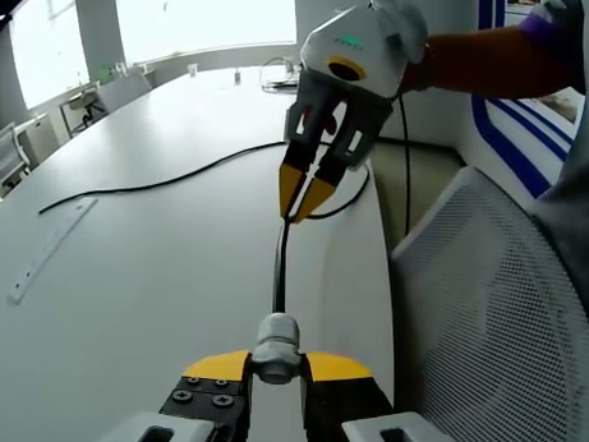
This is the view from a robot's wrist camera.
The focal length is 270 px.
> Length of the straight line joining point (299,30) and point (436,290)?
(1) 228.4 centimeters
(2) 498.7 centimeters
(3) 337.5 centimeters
1
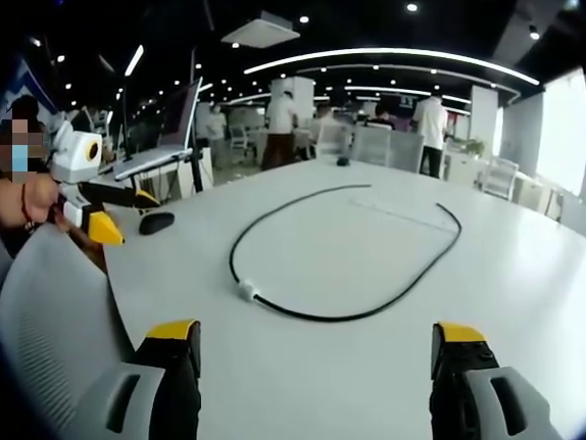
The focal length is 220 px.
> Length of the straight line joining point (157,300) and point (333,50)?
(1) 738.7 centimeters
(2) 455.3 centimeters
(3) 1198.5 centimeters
2
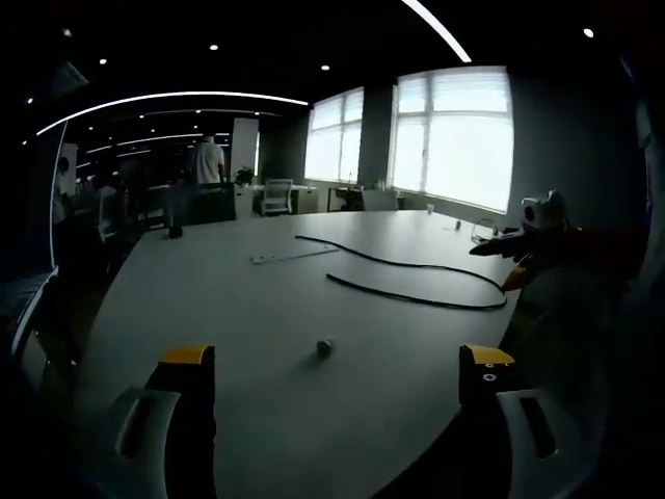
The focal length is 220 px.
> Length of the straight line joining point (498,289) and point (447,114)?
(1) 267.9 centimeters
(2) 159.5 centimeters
1
